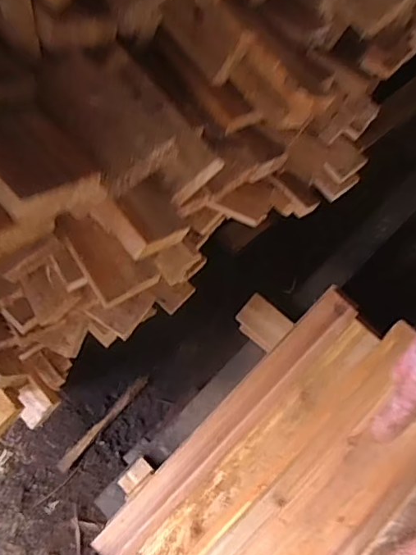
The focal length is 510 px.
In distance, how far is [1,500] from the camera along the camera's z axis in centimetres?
90.3

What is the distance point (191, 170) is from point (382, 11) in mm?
192

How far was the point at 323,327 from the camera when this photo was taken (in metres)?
0.764

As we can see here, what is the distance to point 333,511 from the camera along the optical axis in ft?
1.383

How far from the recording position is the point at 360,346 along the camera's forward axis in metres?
0.750

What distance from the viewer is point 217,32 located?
1.372ft

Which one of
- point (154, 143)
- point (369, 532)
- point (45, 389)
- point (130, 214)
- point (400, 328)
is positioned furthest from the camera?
point (400, 328)

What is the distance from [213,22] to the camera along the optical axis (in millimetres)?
415

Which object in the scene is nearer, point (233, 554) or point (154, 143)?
point (154, 143)

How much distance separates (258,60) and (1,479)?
2.715 feet

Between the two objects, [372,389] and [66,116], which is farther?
[372,389]

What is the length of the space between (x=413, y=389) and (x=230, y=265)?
572 mm

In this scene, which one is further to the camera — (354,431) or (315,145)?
(354,431)

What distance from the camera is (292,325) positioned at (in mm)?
797

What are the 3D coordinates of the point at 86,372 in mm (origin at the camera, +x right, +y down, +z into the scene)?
(-224, 174, 949)

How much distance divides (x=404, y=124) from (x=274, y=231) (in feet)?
1.260

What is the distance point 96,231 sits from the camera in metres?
0.417

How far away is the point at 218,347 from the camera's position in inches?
38.05

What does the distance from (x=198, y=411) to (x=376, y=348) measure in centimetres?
29.2

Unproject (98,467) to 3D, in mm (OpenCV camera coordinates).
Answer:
(-192, 334, 915)

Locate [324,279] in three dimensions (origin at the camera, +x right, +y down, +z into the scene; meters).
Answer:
(0.198, 0.002, 0.862)

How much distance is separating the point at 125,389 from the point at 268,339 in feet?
1.019

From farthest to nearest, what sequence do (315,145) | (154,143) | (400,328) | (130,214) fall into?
(400,328), (315,145), (130,214), (154,143)
